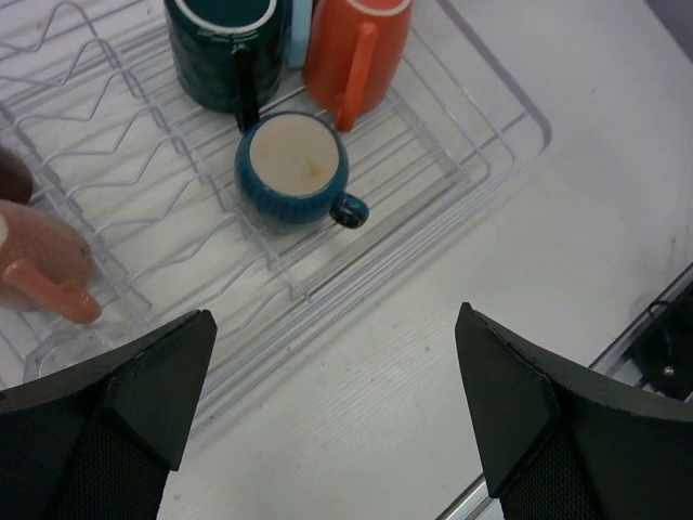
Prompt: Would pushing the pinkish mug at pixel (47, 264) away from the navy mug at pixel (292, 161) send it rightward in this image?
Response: no

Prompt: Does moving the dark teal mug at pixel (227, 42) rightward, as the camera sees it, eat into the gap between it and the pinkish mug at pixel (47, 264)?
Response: no

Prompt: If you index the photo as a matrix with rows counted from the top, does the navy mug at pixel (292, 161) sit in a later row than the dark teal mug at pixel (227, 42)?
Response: yes

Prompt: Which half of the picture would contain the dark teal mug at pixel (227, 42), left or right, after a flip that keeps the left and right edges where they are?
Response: left

